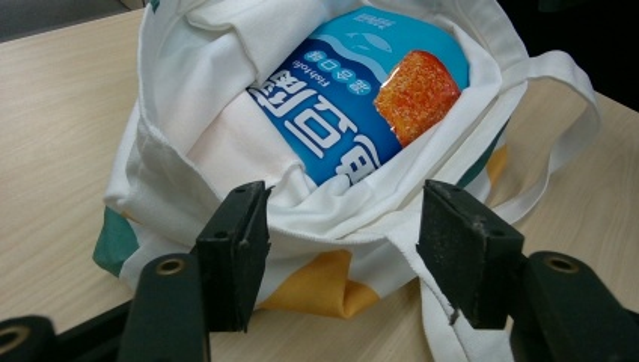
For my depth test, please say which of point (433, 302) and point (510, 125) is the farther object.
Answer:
point (510, 125)
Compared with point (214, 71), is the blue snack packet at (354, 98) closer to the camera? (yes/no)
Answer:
no
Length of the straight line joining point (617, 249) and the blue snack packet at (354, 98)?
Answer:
26.9 centimeters
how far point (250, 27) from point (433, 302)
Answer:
21.7 centimeters
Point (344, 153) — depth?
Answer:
20.9 centimeters
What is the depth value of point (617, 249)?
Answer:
28.4 centimeters
